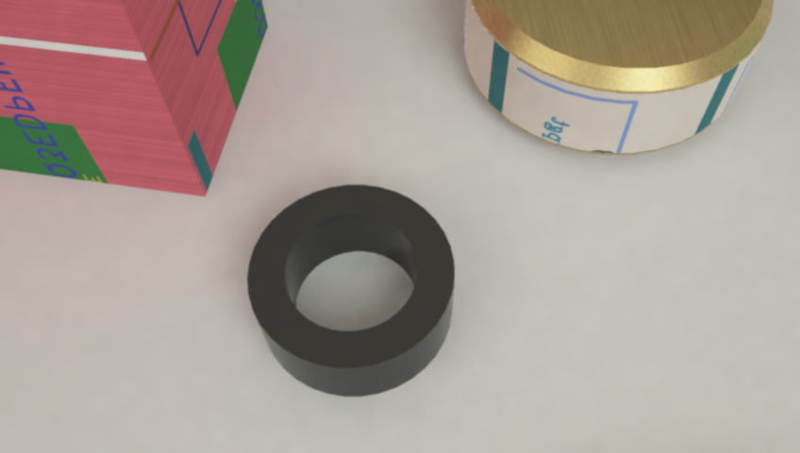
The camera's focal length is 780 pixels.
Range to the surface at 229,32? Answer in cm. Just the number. 22.3
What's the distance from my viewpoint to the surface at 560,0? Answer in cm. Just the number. 21.1
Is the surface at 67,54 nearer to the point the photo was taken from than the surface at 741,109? yes
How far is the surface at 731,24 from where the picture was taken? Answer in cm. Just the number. 20.5
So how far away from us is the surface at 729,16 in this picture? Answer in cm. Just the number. 20.6
